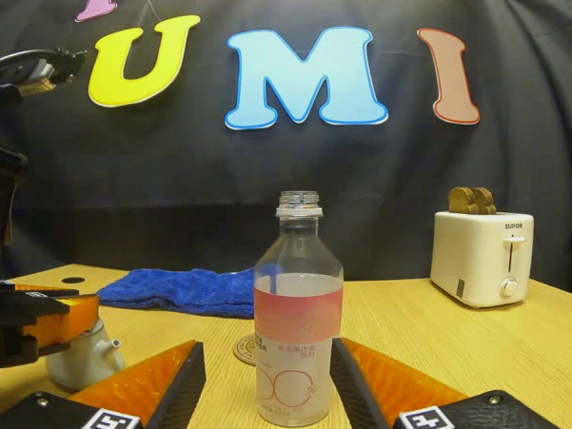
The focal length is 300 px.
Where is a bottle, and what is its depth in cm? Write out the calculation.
Position in the image: (300, 272)
Edge pixels: (254, 309), (341, 309)
Apparent size = 341 - 254 = 87 px
True size ≈ 5.2 cm
Depth = focal length × true size / apparent size = 300 × 5.2 / 87 = 17.9 cm
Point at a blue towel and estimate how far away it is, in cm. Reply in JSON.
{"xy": [199, 291], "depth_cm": 48.0}
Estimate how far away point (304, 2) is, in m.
0.587
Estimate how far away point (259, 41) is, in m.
0.611
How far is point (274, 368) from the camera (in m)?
0.169
